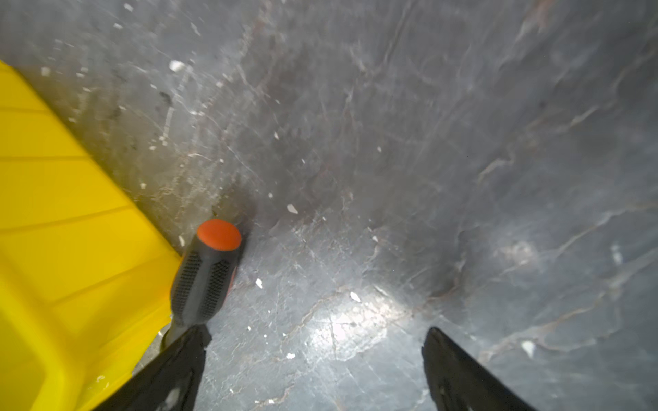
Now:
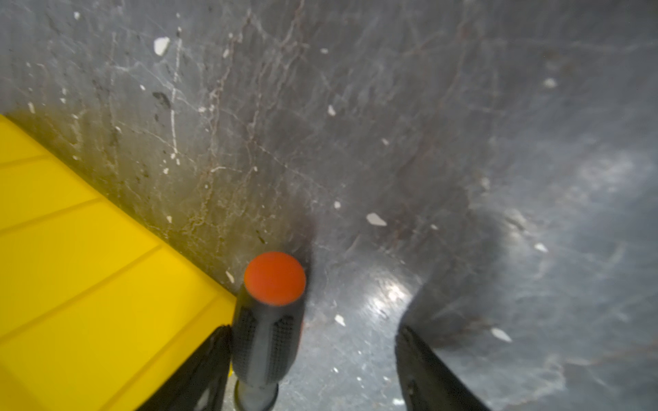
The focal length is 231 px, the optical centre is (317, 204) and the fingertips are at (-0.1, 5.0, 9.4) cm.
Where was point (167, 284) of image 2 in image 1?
[129, 232]
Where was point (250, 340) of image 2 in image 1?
[193, 276]
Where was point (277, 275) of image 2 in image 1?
[222, 231]
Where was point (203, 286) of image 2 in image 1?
[158, 244]
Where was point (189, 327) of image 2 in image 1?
[141, 265]
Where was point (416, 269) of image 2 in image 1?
[312, 246]
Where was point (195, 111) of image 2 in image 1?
[188, 112]
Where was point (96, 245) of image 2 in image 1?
[78, 189]
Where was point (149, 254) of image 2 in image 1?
[118, 210]
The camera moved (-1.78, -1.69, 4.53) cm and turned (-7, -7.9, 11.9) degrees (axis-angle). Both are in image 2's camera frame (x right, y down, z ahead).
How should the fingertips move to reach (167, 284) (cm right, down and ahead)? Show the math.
Match in image 1: (129, 232)
Lens distortion: small
Corrected for the turn = (129, 232) rotated by (7, 7.9, -11.9) degrees = (185, 234)
Shift in y = 234 − 284 = -50 px
Pixels from centre = 234 − 204 = 30 px
Depth = (focal length × move down − pixels from centre × move ahead) ÷ shift = (231 × (-1.69) − 30 × 4.53) ÷ (-50) = (-390.39 − 135.9) ÷ (-50) = -526.29 ÷ (-50) = 10.5 cm
Right of the camera ≈ -6.8 cm
Down from the camera ≈ 3.4 cm
Offset = (right, down, depth) − fingertips = (-6.8, 3.4, 10.5) − (-0.1, 5.0, 9.4) = (-6.7, -1.6, 1.1) cm
If I closed now, would that point be between the fingertips? no
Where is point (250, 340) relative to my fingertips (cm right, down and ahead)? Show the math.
Match in image 1: (193, 276)
Lens distortion: small
Corrected for the turn = (193, 276) rotated by (7, 7.9, -11.9) degrees = (247, 262)
Shift in y = 262 − 340 = -78 px
Pixels from centre = 262 − 204 = 58 px
Depth = (focal length × move down − pixels from centre × move ahead) ÷ shift = (231 × (-1.69) − 58 × 4.53) ÷ (-78) = (-390.39 − 262.74) ÷ (-78) = -653.13 ÷ (-78) = 8.4 cm
Right of the camera ≈ -2.4 cm
Down from the camera ≈ 4.6 cm
Offset = (right, down, depth) − fingertips = (-2.4, 4.6, 8.4) − (-0.1, 5.0, 9.4) = (-2.3, -0.4, -1.0) cm
If I closed now, would that point be between the fingertips? maybe
